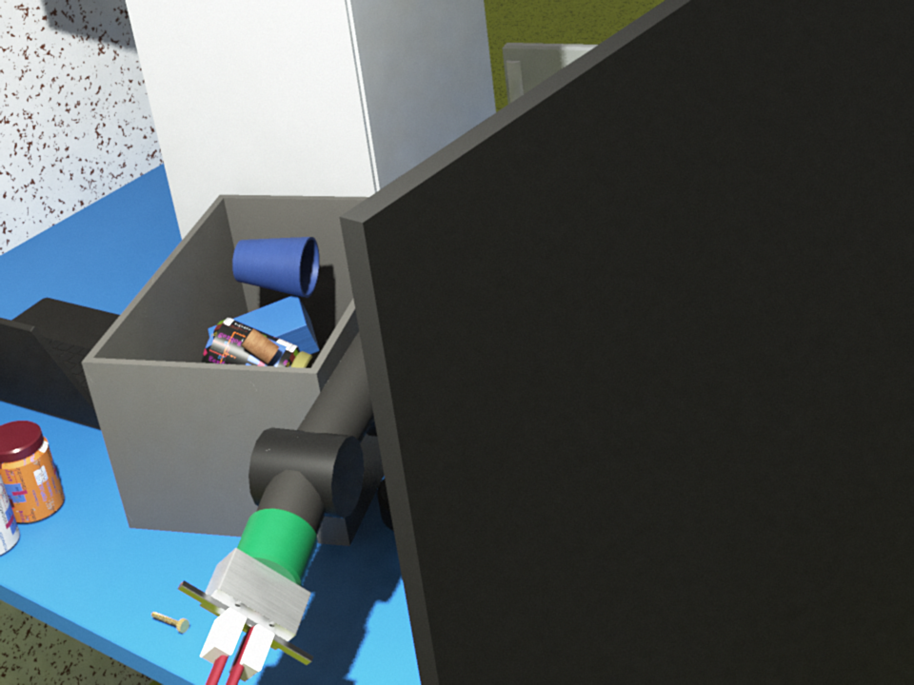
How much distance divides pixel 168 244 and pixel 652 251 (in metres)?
1.144

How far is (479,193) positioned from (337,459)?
0.371 meters

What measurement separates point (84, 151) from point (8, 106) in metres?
0.165

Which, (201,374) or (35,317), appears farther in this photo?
(35,317)

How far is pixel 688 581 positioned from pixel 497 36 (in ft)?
13.370

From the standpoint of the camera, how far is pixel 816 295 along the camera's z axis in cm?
164.7

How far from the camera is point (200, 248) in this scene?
6.058 ft

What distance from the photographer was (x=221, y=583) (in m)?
1.285

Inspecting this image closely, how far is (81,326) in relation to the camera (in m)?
2.097

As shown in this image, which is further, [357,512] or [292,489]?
[357,512]

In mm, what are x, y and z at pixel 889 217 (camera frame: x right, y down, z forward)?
(493, -143, 1767)

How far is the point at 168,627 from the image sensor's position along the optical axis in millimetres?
1573

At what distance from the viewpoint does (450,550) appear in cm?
118.5

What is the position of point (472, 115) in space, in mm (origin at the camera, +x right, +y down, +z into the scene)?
(22, -314, 2144)

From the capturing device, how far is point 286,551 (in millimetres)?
1321

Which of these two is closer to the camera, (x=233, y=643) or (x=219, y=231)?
(x=233, y=643)

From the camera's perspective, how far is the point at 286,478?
1.380 meters
